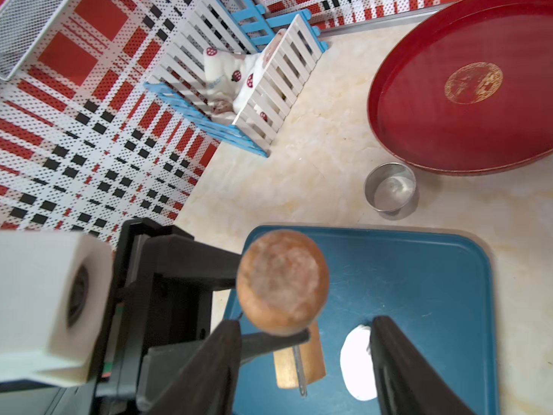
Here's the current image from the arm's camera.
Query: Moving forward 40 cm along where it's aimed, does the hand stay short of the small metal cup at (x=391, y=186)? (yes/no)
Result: No.
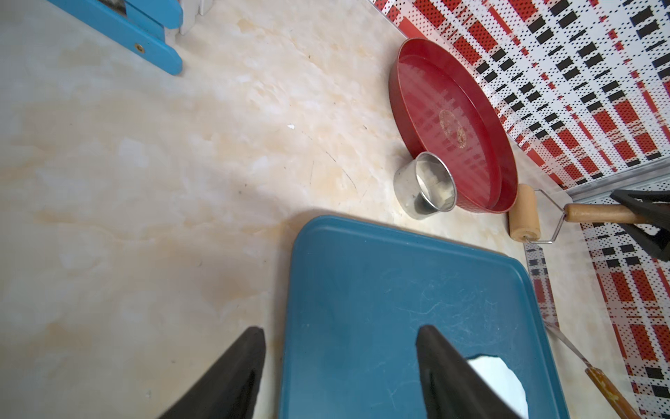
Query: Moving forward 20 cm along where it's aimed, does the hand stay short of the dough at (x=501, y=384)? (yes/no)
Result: No.
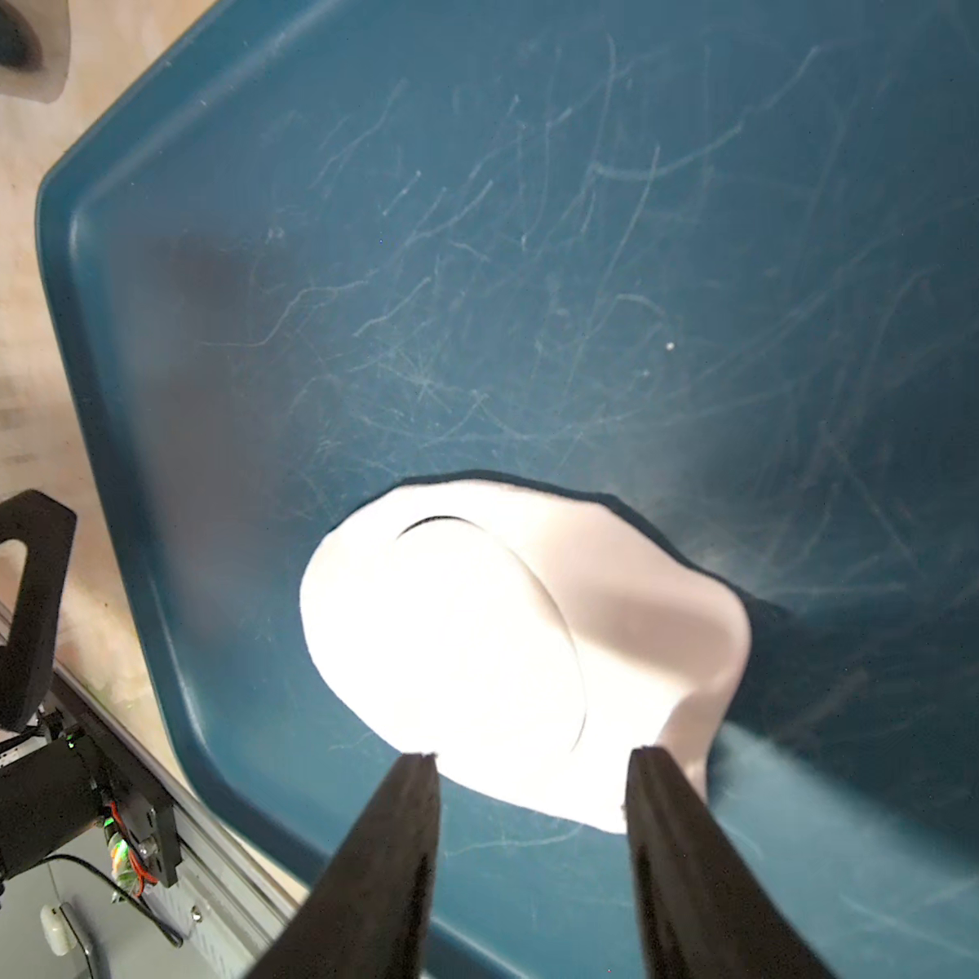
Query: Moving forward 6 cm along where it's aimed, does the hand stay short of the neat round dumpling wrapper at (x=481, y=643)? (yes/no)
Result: No.
